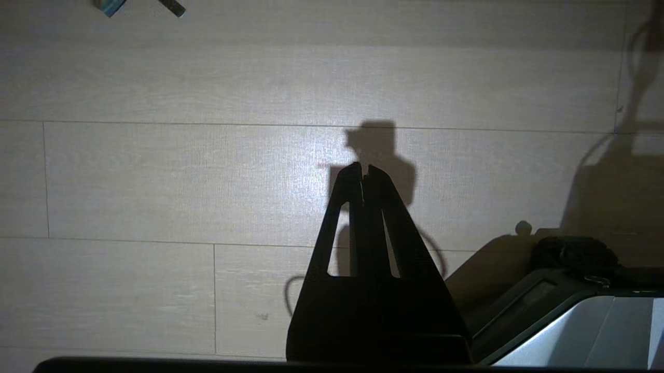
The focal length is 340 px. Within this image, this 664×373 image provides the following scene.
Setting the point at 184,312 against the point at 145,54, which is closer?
the point at 145,54

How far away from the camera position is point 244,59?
0.533m

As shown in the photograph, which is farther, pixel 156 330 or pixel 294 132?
pixel 156 330

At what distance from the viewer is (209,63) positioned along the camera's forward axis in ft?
1.757

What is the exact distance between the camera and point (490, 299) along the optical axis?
21.90 inches

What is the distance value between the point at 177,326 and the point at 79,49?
0.490m

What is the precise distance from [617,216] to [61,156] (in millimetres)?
926

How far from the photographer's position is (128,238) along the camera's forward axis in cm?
57.0

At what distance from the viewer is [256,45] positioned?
0.531 m

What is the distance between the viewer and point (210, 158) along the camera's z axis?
551 mm

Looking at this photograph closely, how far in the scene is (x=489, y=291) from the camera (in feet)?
1.828

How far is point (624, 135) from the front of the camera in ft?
1.737

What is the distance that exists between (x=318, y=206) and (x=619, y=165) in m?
0.489

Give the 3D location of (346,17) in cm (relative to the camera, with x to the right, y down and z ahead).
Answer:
(2.2, -26.8, 52.2)

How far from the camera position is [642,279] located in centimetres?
33.1

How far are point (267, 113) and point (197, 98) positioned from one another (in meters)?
0.117

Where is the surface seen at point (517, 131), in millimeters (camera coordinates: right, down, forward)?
(295, -92, 533)

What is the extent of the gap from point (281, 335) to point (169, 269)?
0.224 meters

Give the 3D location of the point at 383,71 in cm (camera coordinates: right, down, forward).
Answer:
(7.9, -18.6, 52.9)

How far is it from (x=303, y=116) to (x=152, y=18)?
287mm

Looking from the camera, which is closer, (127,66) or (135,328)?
(127,66)
